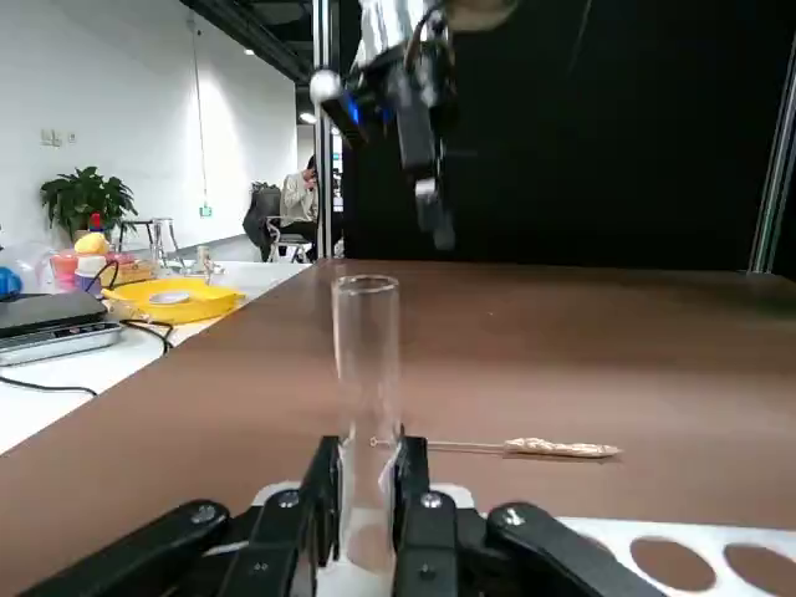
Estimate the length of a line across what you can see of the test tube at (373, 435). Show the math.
Actual size ≈ 1.7 cm
Edge pixels: (340, 436), (399, 435)
Size in the image = √((399 − 340)² + (436 − 435)²) = 59 px
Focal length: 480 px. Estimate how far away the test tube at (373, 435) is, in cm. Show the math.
Distance = focal length × actual size ÷ size in the image = 480 × 1.7 ÷ 59 = 13.8 cm
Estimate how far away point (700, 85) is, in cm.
117.5
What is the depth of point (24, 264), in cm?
82.1
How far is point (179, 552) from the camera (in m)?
0.094
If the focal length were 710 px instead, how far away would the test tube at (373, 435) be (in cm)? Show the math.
Distance = focal length × actual size ÷ size in the image = 710 × 1.7 ÷ 59 = 20.5 cm
